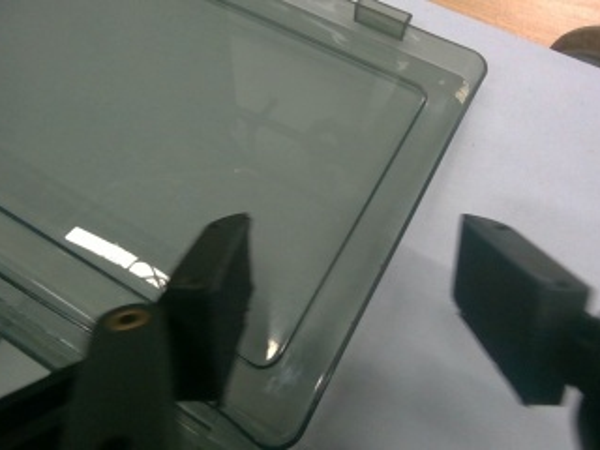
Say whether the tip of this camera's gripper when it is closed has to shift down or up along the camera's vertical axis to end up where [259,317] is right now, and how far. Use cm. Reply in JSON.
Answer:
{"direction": "down", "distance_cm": 2.3}

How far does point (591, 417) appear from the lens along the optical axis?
0.060 m

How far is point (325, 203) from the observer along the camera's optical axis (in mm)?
141

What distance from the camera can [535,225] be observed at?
13.2cm

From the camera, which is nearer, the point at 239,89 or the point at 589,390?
the point at 589,390

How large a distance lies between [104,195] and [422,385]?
0.124m

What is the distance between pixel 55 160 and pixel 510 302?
15.3 cm

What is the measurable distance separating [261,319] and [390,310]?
0.041 m

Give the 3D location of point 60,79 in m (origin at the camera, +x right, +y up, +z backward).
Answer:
(-0.092, 0.056, -0.159)

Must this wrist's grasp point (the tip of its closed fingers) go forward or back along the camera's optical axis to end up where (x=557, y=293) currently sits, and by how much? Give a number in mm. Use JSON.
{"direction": "back", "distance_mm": 46}

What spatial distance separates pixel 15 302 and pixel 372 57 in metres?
0.152

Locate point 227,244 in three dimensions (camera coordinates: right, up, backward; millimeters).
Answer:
(-14, -4, -82)

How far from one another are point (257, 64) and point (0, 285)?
119mm

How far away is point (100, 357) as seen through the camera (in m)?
0.056

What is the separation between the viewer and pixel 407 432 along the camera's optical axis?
0.120 m

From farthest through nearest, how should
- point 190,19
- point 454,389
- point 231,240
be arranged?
1. point 190,19
2. point 454,389
3. point 231,240

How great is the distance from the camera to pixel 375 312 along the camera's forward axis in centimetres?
13.0

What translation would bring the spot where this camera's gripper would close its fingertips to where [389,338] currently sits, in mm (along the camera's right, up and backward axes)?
(15, -29, -16)

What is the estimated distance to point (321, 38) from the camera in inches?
6.20

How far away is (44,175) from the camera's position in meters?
0.148

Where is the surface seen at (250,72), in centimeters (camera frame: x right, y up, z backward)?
(-1.9, 5.8, -15.6)

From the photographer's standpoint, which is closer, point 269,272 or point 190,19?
point 269,272

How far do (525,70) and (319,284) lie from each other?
10.9 centimetres

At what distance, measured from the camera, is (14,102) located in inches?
6.20

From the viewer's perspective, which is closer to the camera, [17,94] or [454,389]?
[454,389]

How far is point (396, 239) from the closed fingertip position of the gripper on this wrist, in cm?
3.0

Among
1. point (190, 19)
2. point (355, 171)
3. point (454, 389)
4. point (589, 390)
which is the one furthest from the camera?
point (190, 19)
